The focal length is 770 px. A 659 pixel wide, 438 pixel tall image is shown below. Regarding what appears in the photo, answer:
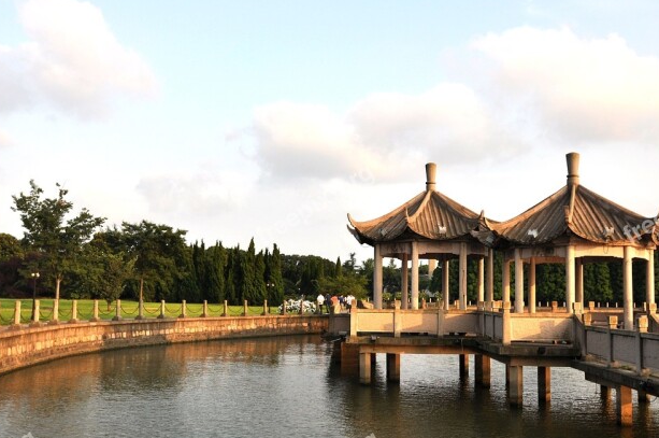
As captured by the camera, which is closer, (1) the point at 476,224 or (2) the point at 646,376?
(2) the point at 646,376

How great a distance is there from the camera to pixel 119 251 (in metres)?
64.4

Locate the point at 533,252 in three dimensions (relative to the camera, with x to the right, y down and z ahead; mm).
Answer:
(6454, 1055, 24024)

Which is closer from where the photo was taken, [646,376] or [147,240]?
[646,376]

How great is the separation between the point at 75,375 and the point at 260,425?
48.9ft

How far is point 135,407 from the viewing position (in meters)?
24.3

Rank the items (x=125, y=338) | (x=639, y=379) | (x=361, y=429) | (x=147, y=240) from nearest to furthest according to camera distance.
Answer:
(x=639, y=379) < (x=361, y=429) < (x=125, y=338) < (x=147, y=240)

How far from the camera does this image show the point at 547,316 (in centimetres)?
2255

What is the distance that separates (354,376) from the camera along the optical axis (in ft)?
106

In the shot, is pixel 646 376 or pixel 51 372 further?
pixel 51 372

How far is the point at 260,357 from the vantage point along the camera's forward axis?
140ft

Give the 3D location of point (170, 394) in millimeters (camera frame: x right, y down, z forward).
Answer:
(-5695, 6281, 27362)

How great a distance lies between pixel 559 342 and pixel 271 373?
15.7 m

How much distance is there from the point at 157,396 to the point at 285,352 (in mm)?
20414

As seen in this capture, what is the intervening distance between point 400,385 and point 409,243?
18.3ft

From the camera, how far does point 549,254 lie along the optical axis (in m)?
23.5

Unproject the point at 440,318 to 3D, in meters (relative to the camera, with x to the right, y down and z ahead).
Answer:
(3.99, 3.56, 27.38)

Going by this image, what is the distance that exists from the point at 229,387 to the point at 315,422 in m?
8.60

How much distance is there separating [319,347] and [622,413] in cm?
3308

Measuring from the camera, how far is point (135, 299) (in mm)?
78407

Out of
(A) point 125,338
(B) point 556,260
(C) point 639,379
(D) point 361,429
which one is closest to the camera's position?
(C) point 639,379

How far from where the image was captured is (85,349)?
141 ft

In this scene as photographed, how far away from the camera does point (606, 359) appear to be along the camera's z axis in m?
19.0
